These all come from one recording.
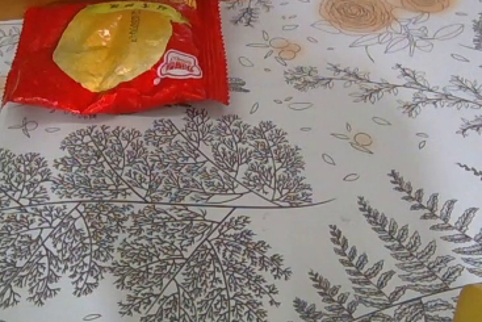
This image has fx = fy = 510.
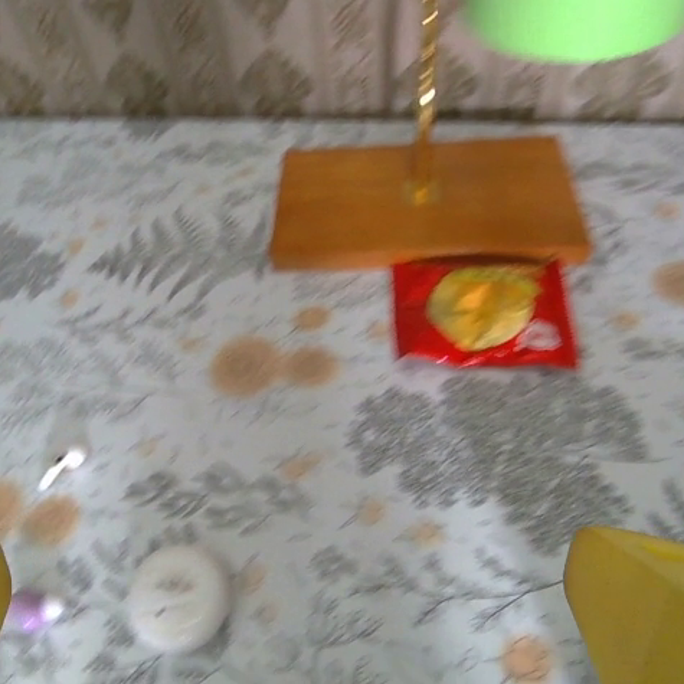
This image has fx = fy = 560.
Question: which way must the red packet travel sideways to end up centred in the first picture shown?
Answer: right

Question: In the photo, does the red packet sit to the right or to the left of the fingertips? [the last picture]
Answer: right

